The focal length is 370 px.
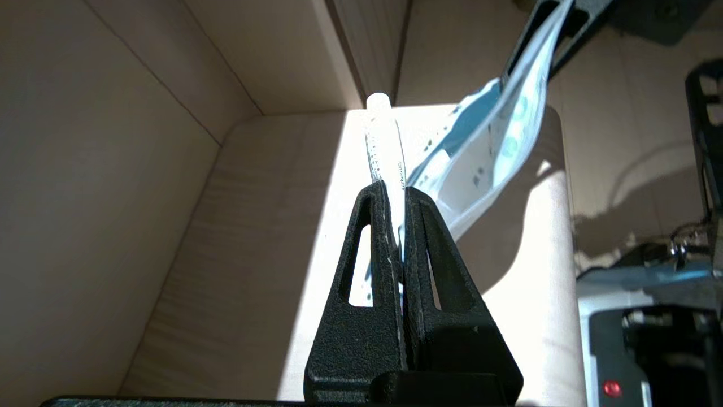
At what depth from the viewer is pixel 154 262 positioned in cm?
34.5

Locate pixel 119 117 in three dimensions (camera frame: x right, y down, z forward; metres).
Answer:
(-0.206, -0.077, 0.311)

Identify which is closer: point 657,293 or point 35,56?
point 35,56

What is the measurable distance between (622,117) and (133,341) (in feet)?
4.302

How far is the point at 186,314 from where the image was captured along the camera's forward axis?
13.11 inches

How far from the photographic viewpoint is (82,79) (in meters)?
0.281

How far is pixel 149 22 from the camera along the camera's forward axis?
12.50 inches

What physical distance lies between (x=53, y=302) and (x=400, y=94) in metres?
1.327

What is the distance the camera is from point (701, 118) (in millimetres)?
461

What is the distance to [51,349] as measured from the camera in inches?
10.38

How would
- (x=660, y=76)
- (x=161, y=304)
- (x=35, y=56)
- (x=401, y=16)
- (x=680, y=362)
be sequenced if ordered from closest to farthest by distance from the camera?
(x=35, y=56) < (x=161, y=304) < (x=680, y=362) < (x=660, y=76) < (x=401, y=16)

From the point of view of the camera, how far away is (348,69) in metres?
0.352

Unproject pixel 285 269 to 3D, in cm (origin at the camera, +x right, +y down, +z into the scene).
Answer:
(-6.8, 5.4, 32.8)

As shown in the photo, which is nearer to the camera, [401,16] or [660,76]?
[660,76]

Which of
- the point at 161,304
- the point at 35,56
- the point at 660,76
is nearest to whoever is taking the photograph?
the point at 35,56

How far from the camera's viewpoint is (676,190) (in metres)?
0.954

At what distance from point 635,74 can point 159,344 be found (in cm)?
143.9

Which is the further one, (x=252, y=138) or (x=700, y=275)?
(x=700, y=275)

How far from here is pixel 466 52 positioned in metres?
1.436

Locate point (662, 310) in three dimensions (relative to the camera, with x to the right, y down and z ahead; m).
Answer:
(0.575, 0.194, 0.689)

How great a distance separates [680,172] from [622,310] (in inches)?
21.62

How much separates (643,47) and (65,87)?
5.015 feet

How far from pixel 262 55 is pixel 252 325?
9.91 inches
